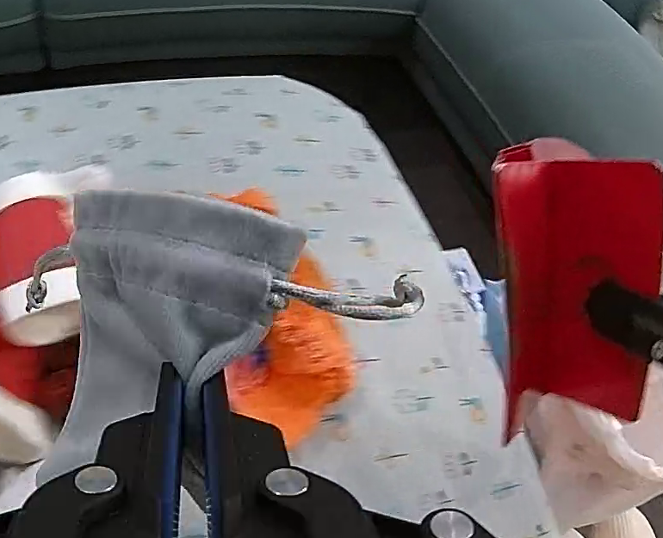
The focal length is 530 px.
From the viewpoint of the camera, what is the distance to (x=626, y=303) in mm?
154

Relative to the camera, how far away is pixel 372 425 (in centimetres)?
31.1

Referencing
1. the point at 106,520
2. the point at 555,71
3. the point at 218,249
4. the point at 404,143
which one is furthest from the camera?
the point at 404,143

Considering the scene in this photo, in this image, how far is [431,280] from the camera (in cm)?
38.7

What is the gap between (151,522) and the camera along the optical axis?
0.069 m

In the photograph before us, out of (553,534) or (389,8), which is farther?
(389,8)

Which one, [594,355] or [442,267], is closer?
[594,355]

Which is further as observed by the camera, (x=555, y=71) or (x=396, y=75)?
(x=396, y=75)

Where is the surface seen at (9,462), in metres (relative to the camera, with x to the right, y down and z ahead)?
(-0.154, 0.101, 0.217)

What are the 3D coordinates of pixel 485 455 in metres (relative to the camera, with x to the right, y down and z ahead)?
(0.105, 0.119, 0.323)

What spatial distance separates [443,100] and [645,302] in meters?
0.901

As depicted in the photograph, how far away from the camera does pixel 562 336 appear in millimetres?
167

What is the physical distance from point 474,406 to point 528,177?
0.740 feet

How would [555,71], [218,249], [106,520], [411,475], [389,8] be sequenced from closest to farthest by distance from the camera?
[106,520], [218,249], [411,475], [555,71], [389,8]

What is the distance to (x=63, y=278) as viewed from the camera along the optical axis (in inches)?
8.94

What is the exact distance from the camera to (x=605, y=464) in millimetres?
347

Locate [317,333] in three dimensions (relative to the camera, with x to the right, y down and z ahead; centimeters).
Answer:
(-0.7, 3.6, 29.8)

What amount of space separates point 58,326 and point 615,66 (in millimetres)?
1012

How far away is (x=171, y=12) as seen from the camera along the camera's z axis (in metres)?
0.723

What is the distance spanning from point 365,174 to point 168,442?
361 millimetres

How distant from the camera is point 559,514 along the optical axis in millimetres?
383

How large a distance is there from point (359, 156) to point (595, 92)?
0.571m

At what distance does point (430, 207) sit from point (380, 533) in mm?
1051
